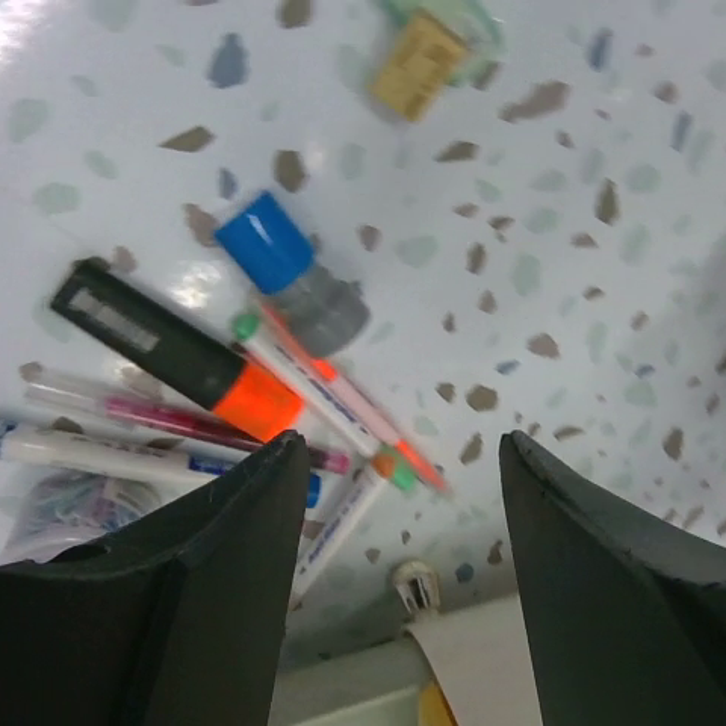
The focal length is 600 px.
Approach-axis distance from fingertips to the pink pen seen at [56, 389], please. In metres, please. Around 0.068 metres to go.
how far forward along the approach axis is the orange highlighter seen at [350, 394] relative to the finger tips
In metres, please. 0.086 metres from the fingertips.
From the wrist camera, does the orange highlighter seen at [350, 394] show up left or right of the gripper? I'd say left.
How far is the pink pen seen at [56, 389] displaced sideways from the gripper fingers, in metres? It comes to 0.143 metres to the left.
